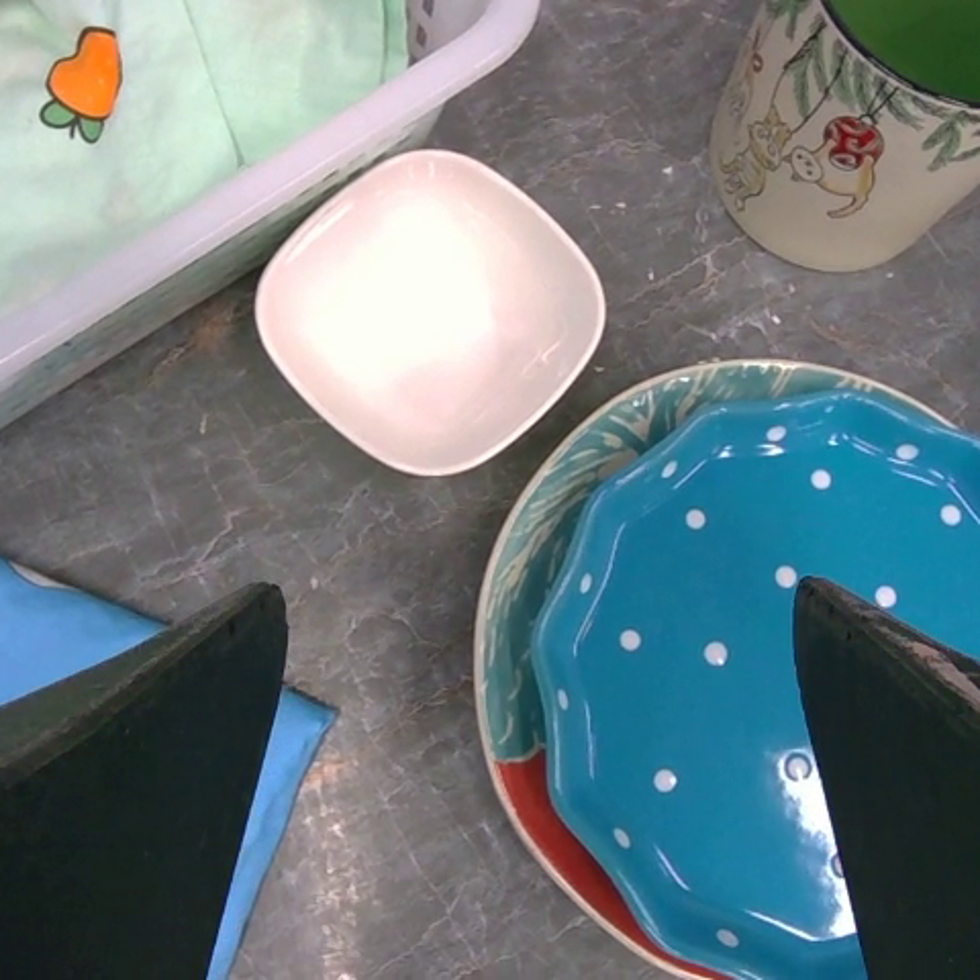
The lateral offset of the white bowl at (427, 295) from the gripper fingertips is four centimetres left.
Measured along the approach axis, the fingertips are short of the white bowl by eighteen centimetres.
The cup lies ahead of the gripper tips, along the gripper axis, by seventeen centimetres.
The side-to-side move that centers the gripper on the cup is ten centimetres right.
